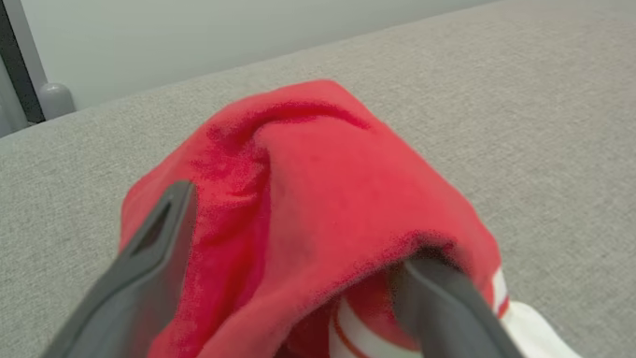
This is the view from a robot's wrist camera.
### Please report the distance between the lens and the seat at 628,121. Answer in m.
About 0.310 metres.

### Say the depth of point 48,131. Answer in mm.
It's roughly 315 millimetres from the lens.

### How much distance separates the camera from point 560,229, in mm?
I'd say 233 millimetres.

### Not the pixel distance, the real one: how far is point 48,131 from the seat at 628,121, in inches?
Straight line: 15.8 inches.

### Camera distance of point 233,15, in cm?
Its depth is about 66.7 centimetres.

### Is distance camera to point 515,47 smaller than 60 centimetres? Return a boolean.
True

